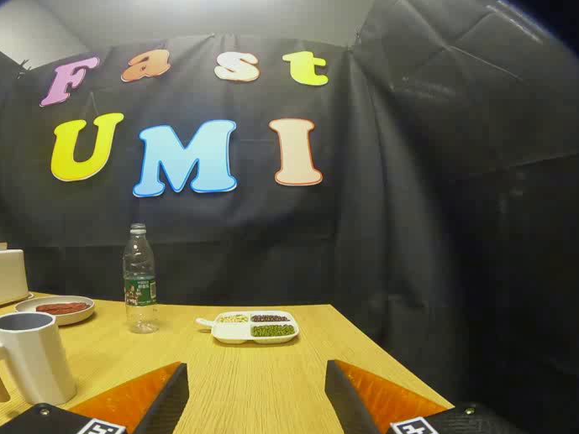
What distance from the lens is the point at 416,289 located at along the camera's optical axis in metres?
0.718

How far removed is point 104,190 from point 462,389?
4.523 feet

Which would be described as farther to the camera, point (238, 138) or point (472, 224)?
point (238, 138)

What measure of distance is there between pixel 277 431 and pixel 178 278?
67.8 cm

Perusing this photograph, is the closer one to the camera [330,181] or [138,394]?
[138,394]

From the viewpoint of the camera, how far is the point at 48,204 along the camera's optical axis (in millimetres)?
723

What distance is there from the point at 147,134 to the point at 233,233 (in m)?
0.509

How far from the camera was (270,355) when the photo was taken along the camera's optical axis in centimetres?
34.3

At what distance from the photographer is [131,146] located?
817 mm

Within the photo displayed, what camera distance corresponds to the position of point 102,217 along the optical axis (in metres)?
0.755

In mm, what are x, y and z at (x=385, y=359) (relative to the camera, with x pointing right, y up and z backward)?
(143, -225, -326)

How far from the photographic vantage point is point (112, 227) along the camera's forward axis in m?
0.755

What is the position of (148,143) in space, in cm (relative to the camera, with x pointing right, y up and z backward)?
(-46.8, 30.9, -82.8)

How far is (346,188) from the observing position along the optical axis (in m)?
0.874

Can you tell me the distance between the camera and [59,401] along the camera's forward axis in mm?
137

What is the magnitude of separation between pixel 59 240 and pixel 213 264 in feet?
1.894

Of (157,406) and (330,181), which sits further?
(330,181)

